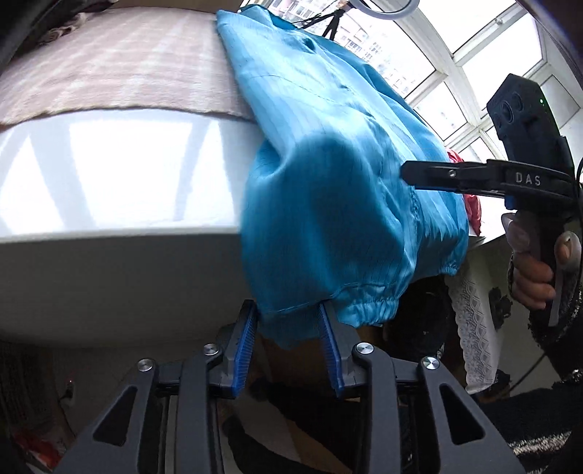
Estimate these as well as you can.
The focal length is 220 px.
How far off is the red garment near x=470, y=204 from whoever took this picture?
A: 29.6 centimeters B: 42.1 centimeters
Answer:
B: 42.1 centimeters
How far off is the light blue pinstriped garment near x=328, y=182 from whoever took this picture?
A: 9.3 centimeters B: 17.8 centimeters
Answer:
A: 9.3 centimeters
How far off is pixel x=366, y=377 from whoever took this picture?
A: 6.3 centimeters B: 52.7 centimeters C: 12.8 centimeters D: 26.0 centimeters
Answer:
A: 6.3 centimeters
How far off is pixel x=186, y=410 from whoever took this picture?
A: 1.8 centimeters B: 4.6 centimeters C: 1.1 centimeters D: 2.9 centimeters
Answer:
B: 4.6 centimeters
How far off is pixel x=303, y=226 from whoever took this picture?
A: 16.9 centimeters B: 9.4 centimeters
Answer:
B: 9.4 centimeters
How far off is pixel x=187, y=89 from whoever took this picture?
A: 1.0 centimeters B: 2.2 centimeters C: 10.3 centimeters D: 4.8 centimeters
Answer:
C: 10.3 centimeters
what is distance of pixel x=196, y=144 to the camera
A: 5.7 centimeters B: 9.8 centimeters
Answer:
B: 9.8 centimeters
